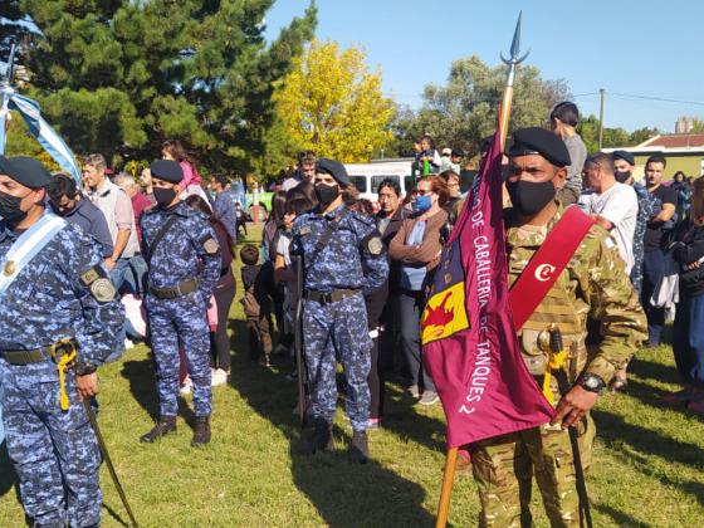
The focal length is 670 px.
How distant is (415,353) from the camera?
21.8ft

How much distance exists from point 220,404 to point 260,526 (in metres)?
2.51

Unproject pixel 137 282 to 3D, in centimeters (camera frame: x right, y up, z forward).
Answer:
(-304, -26, 940)

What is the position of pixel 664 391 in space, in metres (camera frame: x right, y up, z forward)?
(3.19, -1.30, 6.94)

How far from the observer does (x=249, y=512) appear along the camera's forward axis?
4.64 metres

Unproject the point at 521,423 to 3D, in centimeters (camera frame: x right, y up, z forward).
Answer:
(73, -69, 292)

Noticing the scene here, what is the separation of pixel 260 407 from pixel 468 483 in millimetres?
2519

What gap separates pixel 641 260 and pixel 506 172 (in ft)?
18.9

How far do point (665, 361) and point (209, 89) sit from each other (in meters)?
15.0

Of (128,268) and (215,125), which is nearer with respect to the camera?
(128,268)

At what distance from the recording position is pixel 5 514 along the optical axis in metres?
4.65

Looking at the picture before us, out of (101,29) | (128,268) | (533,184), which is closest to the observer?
(533,184)

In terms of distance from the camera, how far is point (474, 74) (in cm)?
5398

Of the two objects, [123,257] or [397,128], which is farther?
[397,128]

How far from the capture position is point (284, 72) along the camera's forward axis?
1925 cm

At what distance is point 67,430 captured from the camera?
3788 mm

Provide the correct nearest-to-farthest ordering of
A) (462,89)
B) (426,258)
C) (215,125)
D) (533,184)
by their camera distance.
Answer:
1. (533,184)
2. (426,258)
3. (215,125)
4. (462,89)

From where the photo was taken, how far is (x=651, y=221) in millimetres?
8136

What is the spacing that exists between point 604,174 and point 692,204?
0.91m

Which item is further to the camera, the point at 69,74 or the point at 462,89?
the point at 462,89

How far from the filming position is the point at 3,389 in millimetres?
3739

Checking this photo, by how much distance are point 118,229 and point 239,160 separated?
41.2 feet

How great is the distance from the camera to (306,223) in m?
5.34
